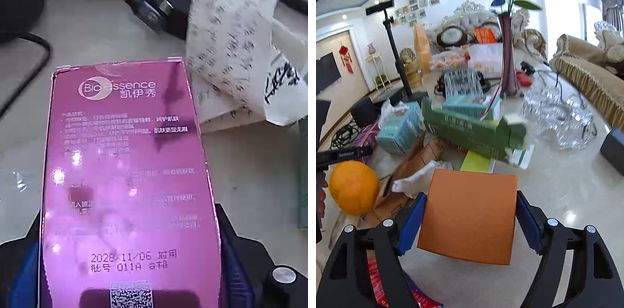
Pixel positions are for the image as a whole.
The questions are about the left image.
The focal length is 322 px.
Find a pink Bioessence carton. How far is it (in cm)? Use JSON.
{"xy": [130, 195], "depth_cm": 10.5}
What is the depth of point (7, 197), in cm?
13.5
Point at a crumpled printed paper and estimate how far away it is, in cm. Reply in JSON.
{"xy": [240, 59], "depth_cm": 13.5}
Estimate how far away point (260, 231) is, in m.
0.13
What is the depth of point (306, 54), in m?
0.15
